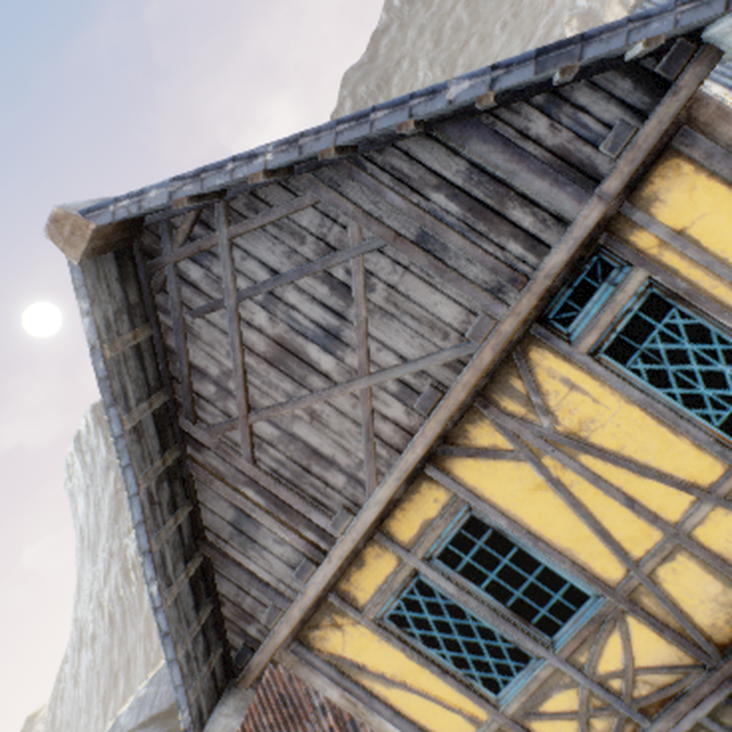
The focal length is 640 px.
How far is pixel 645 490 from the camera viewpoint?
4.94 meters

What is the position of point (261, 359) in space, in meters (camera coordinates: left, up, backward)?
(0.82, 0.08, -5.01)

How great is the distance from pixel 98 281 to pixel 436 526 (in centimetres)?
326

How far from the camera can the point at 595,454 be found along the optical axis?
16.1ft

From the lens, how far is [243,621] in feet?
19.4

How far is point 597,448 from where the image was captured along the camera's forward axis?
4901 mm

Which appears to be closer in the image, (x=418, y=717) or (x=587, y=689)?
(x=587, y=689)

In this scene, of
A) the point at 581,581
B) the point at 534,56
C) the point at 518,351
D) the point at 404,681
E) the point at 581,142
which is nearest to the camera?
the point at 534,56

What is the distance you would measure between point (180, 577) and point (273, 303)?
2.37 m

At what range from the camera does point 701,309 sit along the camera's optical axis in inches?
173

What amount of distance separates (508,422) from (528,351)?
588 millimetres

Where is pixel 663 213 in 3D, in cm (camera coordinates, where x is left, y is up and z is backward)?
(-202, 105, -423)

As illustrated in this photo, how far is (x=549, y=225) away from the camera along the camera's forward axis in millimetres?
4179

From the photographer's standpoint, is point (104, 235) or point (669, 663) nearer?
point (104, 235)

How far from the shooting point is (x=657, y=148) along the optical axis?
160 inches

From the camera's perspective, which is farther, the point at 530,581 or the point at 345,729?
the point at 345,729

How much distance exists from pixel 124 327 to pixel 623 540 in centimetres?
415

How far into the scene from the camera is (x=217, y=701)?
5.94 meters

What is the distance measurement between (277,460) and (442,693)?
262cm

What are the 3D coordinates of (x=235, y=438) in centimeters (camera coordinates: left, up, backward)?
(107, -56, -531)

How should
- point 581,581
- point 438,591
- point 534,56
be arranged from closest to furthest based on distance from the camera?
point 534,56 < point 581,581 < point 438,591

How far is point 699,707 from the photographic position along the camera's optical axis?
5445 millimetres

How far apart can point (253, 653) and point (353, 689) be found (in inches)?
38.6
